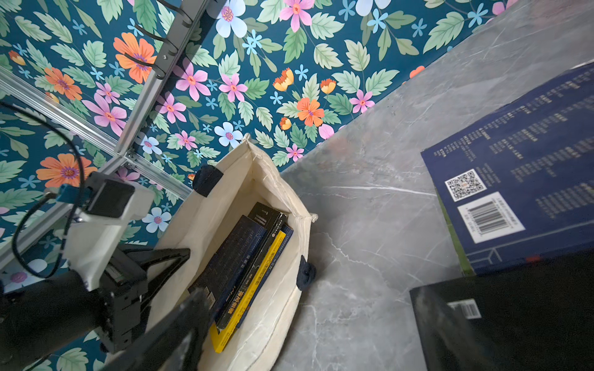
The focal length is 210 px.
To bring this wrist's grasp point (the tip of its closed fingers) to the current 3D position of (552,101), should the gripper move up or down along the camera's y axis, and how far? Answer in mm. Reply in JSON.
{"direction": "up", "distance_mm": 112}

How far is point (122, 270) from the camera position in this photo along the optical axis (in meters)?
0.227

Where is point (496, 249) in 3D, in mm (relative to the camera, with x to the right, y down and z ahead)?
(132, 44, 145)

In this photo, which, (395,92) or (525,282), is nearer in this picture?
(525,282)

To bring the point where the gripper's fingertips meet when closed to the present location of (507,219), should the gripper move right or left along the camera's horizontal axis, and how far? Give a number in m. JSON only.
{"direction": "right", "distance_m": 0.144}

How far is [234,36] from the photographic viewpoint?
18.46 inches

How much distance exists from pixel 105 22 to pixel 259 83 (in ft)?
1.162

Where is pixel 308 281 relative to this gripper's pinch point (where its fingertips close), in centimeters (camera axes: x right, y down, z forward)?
(0.2, 7.4, 18.1)

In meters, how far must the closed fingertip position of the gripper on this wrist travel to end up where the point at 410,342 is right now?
0.161

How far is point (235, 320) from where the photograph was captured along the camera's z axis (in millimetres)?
348

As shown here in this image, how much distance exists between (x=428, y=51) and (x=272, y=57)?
33.0 cm

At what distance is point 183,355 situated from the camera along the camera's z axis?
0.084 metres

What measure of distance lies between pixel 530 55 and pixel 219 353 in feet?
1.981

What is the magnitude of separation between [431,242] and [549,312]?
0.118 meters

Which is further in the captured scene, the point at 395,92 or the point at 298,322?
the point at 395,92

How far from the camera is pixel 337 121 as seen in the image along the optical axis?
0.549 meters

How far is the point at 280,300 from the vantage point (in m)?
0.305

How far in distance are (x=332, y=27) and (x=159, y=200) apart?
2.574 feet

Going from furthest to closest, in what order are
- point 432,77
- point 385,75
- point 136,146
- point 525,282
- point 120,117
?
point 136,146
point 120,117
point 385,75
point 432,77
point 525,282

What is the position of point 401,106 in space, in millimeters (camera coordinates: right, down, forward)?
(189, -138, 413)

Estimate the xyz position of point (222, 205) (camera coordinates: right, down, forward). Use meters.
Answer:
(-0.128, 0.035, 0.317)

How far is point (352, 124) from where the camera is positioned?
20.77 inches

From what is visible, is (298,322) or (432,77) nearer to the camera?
(298,322)

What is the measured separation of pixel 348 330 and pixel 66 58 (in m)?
0.863

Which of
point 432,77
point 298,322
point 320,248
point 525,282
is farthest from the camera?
point 432,77

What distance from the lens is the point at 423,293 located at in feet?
0.288

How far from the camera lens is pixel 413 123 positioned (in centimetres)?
35.7
